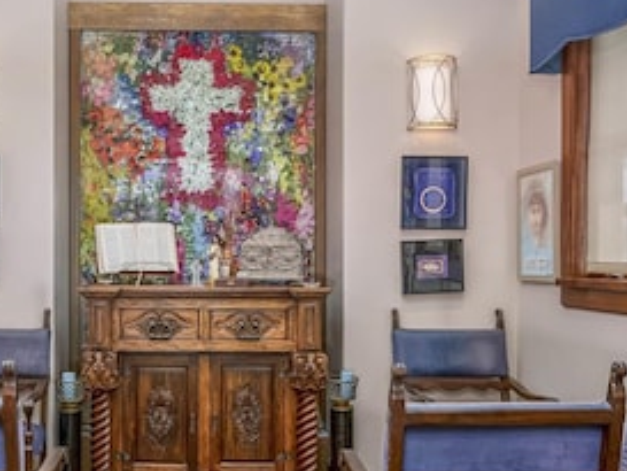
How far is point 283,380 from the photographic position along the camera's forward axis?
13.9 ft

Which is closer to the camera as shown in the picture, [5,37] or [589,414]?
[589,414]

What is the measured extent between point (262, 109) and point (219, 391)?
1739mm

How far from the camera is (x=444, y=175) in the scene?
4.59 metres

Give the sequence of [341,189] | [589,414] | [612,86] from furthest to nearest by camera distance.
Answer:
[341,189], [612,86], [589,414]

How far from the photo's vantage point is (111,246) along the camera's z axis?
14.1 ft

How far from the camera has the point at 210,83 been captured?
485 cm

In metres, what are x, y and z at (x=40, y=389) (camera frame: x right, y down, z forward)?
(-1.36, 0.76, 3.85)

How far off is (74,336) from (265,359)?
1.31m

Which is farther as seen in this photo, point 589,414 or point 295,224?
point 295,224

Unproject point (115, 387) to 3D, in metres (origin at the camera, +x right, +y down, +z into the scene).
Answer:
(-1.02, 0.78, 4.05)

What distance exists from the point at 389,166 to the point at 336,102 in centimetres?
50

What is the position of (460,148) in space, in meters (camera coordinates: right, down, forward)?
(0.79, -0.48, 4.64)

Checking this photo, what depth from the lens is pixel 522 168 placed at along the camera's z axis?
15.1 feet

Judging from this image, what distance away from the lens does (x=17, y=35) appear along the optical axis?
14.1ft

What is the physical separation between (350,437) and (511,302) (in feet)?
3.85

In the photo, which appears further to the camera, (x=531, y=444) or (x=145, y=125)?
(x=145, y=125)

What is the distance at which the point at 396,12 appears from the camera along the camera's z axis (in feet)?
15.1

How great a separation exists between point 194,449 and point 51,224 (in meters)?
1.44

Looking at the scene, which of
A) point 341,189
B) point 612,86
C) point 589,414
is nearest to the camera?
point 589,414

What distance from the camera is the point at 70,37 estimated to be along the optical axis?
15.6 feet

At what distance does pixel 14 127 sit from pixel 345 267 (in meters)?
1.97

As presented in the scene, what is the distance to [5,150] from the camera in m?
4.25
